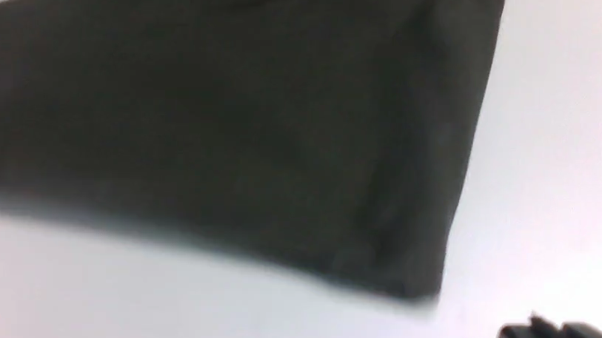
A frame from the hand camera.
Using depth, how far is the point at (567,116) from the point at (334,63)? 139 millimeters
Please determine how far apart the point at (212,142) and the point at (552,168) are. 198 millimeters
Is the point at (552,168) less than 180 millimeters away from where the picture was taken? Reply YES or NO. NO
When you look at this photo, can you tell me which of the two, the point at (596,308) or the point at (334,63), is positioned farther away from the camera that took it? The point at (334,63)
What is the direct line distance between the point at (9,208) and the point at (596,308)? 354 millimeters
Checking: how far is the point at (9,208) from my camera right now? 433 millimeters
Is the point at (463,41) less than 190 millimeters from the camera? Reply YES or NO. NO
